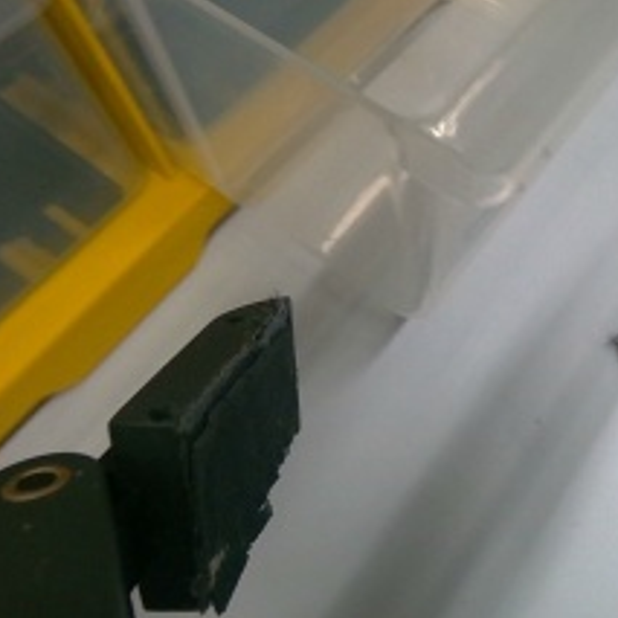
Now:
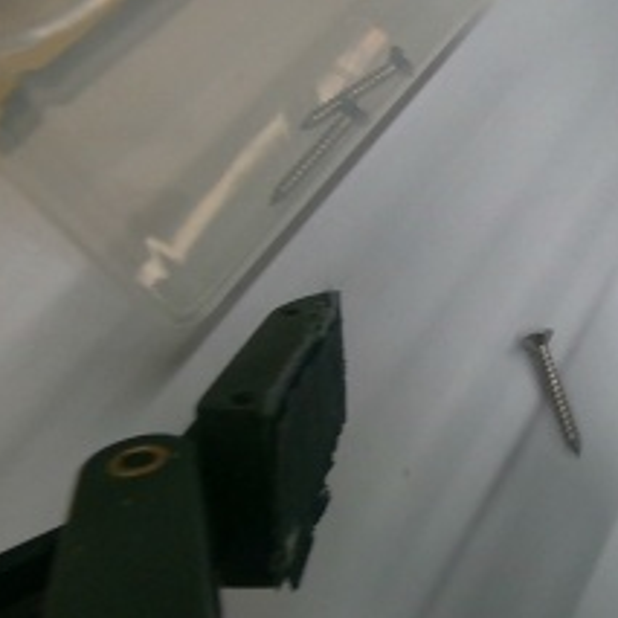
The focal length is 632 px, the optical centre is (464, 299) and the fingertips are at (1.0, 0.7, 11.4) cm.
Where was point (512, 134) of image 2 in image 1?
[604, 193]
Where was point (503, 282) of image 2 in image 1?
[599, 298]
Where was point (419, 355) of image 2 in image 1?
[545, 345]
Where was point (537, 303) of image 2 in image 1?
out of view
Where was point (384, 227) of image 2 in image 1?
[518, 256]
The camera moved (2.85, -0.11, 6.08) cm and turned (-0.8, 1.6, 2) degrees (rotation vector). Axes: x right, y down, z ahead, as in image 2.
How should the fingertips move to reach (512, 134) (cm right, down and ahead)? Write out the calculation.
Match in image 1: (604, 193)
Lens distortion: small
With the camera's turn undone = (604, 193) rotated by (0.8, -1.6, -2) degrees = (582, 180)
Shift in x = 582 - 512 = 70 px
Pixels from centre = 582 - 464 = 118 px
Depth = (focal length * move right - pixels from centre * move ahead) / shift = (632 * 2.85 - 118 * 6.08) / 70 = (1801.2 - 717.44) / 70 = 1083.76 / 70 = 15.5 cm
Right of the camera = (x - centre x) * depth / focal length = (512 - 464) * 15.5 / 632 = 1.2 cm
Down from the camera = (y - centre y) * depth / focal length = (134 - 299) * 15.5 / 632 = -4.0 cm
Offset = (right, down, depth) - fingertips = (1.2, -4.0, 15.5) - (1.0, 0.7, 11.4) = (0.2, -4.7, 4.1) cm
Is that point where the fingertips would close? no
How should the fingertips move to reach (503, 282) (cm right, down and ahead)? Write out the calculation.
Match in image 1: (599, 298)
Lens distortion: small
With the camera's turn undone = (599, 298) rotated by (0.8, -1.6, -2) degrees = (580, 285)
Shift in x = 580 - 503 = 77 px
Pixels from centre = 580 - 464 = 116 px
Depth = (focal length * move right - pixels from centre * move ahead) / shift = (632 * 2.85 - 116 * 6.08) / 77 = (1801.2 - 705.28) / 77 = 1095.92 / 77 = 14.2 cm
Right of the camera = (x - centre x) * depth / focal length = (503 - 464) * 14.2 / 632 = 0.9 cm
Down from the camera = (y - centre y) * depth / focal length = (282 - 299) * 14.2 / 632 = -0.4 cm
Offset = (right, down, depth) - fingertips = (0.9, -0.4, 14.2) - (1.0, 0.7, 11.4) = (-0.1, -1.1, 2.8) cm
Is that point where the fingertips would close? no
